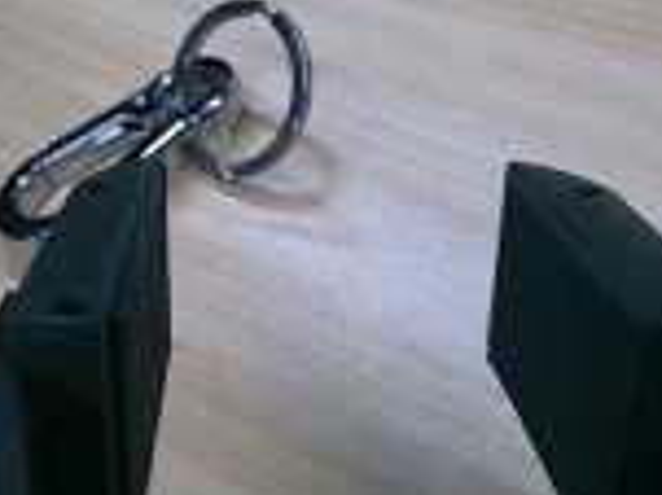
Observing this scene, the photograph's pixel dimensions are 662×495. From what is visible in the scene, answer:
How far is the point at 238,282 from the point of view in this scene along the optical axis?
5.91 inches

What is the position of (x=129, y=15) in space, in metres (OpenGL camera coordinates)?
(-0.040, 0.047, -0.186)

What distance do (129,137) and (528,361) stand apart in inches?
3.71

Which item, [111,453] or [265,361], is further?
[265,361]

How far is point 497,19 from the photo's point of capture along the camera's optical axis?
170 mm

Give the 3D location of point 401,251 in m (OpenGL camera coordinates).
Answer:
(0.011, -0.001, -0.149)

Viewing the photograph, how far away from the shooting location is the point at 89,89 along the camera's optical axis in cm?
17.7

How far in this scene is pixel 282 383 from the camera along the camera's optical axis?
140mm

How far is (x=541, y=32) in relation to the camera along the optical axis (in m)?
0.167

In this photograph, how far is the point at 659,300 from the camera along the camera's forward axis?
0.248 feet

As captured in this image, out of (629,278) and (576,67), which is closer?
(629,278)

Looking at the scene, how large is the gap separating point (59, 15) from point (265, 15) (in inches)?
1.86

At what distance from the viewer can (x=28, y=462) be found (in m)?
0.064

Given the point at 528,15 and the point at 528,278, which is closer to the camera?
the point at 528,278

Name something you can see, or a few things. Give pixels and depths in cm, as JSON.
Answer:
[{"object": "clip", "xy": [151, 129], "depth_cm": 16.4}]

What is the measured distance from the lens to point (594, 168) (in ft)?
0.496
